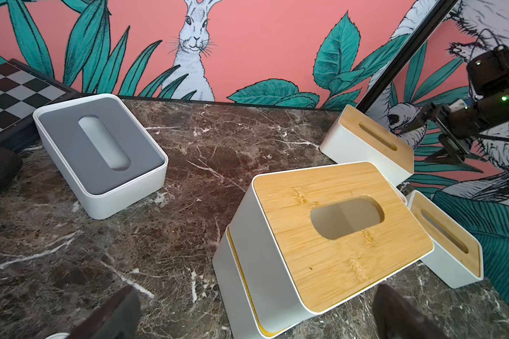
Please state the horizontal and vertical adjustment that aligns the gripper's axis with the bottom box seen at (249, 333). -> 5 mm left, 198 mm down
How should I move, left or right, to get my gripper in line with the lid seen at (320, 202)? -> Right
What forward advance puts the fingertips level with the lid seen at (320, 202)? -> 150 mm
The bottom box seen at (249, 333): still ahead of the fingertips after they advance 60 mm in the direction they face? Write 1 for yes and 0 for no. -> 1
